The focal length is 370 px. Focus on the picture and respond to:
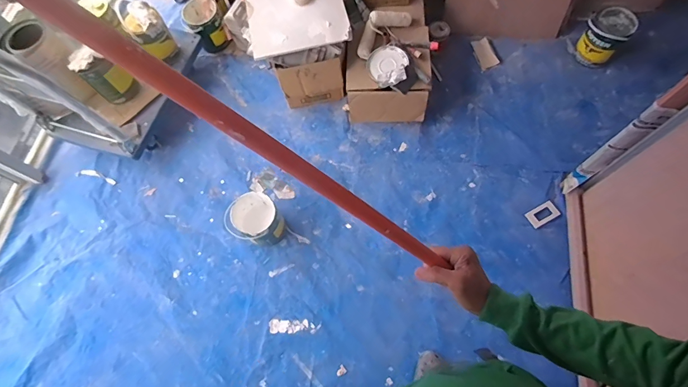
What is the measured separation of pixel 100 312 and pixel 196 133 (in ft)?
2.892

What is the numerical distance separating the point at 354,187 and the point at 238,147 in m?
0.592

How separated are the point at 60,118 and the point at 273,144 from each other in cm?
186.2

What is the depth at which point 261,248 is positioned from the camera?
1576 mm

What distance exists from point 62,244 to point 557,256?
6.960 feet

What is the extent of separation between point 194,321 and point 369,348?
706mm

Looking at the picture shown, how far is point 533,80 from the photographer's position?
1820 mm

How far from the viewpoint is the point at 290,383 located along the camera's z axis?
1.398 m

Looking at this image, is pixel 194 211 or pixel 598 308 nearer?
pixel 598 308

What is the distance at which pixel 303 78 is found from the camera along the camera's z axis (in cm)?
161.8

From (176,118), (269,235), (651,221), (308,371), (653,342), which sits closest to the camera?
(653,342)

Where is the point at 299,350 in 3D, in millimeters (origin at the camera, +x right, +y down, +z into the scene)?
(-173, 603, 1429)

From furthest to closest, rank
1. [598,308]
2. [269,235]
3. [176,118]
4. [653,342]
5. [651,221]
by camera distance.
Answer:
[176,118], [269,235], [598,308], [651,221], [653,342]

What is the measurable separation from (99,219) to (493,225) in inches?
68.82

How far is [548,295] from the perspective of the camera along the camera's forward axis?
1.437m

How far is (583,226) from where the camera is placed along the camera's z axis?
143.7 centimetres

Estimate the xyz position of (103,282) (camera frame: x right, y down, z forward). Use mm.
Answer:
(-1024, 379, 1585)

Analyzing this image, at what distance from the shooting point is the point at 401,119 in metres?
1.746

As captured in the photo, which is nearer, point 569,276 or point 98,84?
point 569,276

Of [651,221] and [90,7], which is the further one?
[90,7]

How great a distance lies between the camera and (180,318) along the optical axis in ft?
4.928

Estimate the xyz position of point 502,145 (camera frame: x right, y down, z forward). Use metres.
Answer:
(0.720, -0.217, 1.693)

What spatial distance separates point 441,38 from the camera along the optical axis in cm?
185.6
